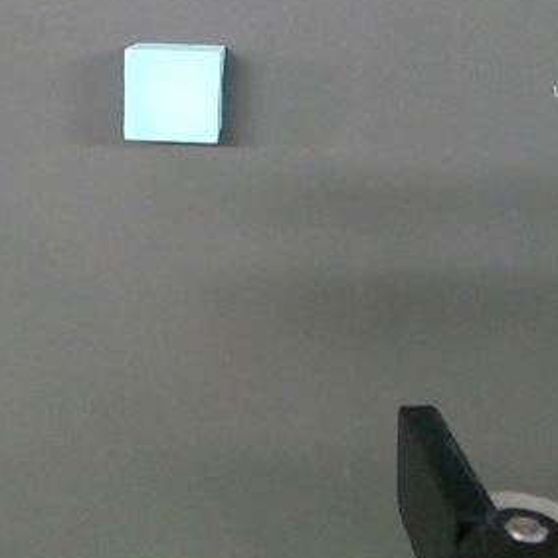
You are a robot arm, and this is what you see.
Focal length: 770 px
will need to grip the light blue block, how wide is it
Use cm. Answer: 6.0 cm
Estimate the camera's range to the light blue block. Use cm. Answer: 48.1 cm
